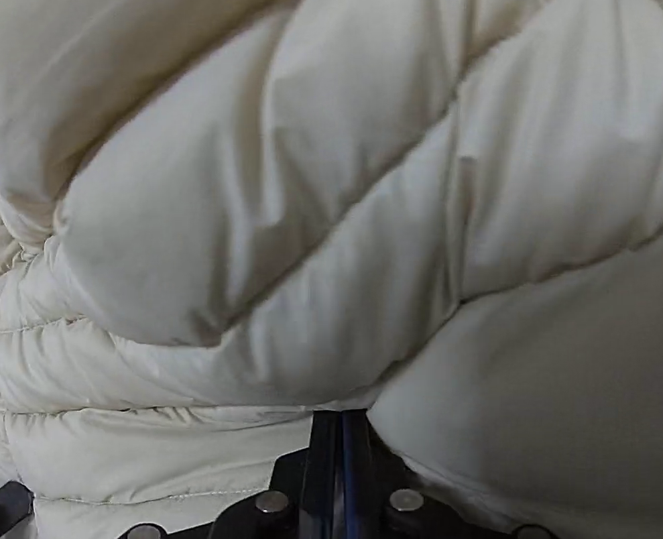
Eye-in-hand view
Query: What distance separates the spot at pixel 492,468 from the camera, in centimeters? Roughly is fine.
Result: ~7 cm.
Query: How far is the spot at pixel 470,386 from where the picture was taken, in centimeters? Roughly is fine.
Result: ~8 cm.
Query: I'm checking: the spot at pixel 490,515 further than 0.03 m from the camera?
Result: Yes.
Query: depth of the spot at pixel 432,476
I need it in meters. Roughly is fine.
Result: ~0.08 m.
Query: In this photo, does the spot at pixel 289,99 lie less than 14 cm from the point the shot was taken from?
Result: Yes.
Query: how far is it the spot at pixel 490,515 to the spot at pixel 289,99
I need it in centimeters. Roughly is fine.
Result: ~9 cm.
